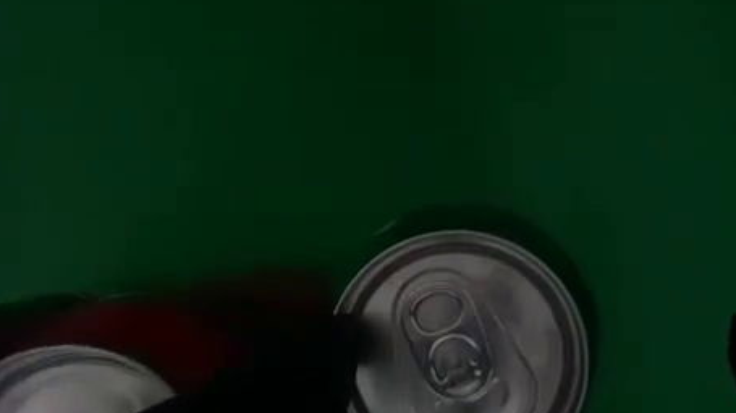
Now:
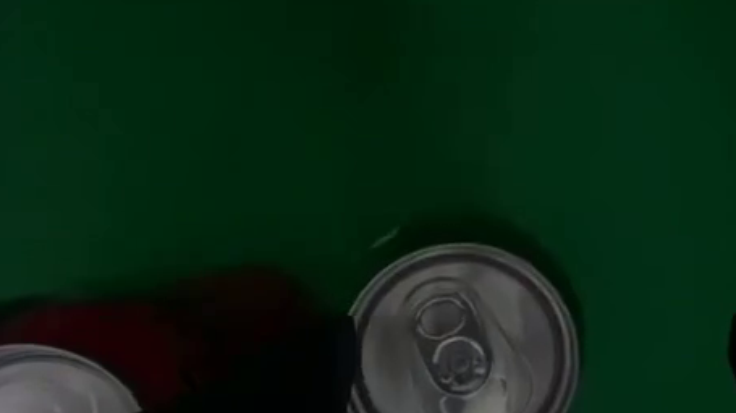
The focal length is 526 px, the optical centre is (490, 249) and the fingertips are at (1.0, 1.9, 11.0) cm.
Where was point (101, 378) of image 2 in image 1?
[145, 379]
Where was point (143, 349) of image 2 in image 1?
[187, 348]
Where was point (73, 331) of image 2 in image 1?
[112, 331]
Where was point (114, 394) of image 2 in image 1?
[158, 395]
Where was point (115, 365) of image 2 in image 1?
[156, 364]
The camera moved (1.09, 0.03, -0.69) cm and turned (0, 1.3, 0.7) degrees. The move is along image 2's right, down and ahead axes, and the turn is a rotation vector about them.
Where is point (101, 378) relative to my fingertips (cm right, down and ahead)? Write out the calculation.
Match in image 1: (145, 379)
Lens distortion: small
Without the rotation = (145, 379) rotated by (0, -1.3, -0.7) degrees = (129, 385)
Parallax in x = 129 - 101 = 28 px
Pixels from centre = 129 - 490 = -361 px
Depth = (focal length * move right - pixels from centre * move ahead) / parallax = (526 * 1.09 - (-361) * (-0.69)) / 28 = (573.34 - 249.09) / 28 = 324.25 / 28 = 11.6 cm
Right of the camera = (x - centre x) * depth / focal length = (101 - 490) * 11.6 / 526 = -8.6 cm
Down from the camera = (y - centre y) * depth / focal length = (378 - 249) * 11.6 / 526 = 2.8 cm
Offset = (right, down, depth) - fingertips = (-8.6, 2.8, 11.6) - (1.0, 1.9, 11.0) = (-9.6, 0.9, 0.6) cm
Between the fingers? no
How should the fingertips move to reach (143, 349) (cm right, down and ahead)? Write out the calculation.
Match in image 1: (187, 348)
Lens distortion: small
Without the rotation = (187, 348) rotated by (0, -1.3, -0.7) degrees = (172, 353)
Parallax in x = 172 - 143 = 29 px
Pixels from centre = 172 - 490 = -318 px
Depth = (focal length * move right - pixels from centre * move ahead) / parallax = (526 * 1.09 - (-318) * (-0.69)) / 29 = (573.34 - 219.42) / 29 = 353.92 / 29 = 12.2 cm
Right of the camera ~ -8.2 cm
Down from the camera ~ 2.3 cm
Offset = (right, down, depth) - fingertips = (-8.2, 2.3, 12.2) - (1.0, 1.9, 11.0) = (-9.2, 0.4, 1.2) cm
Between the fingers? no
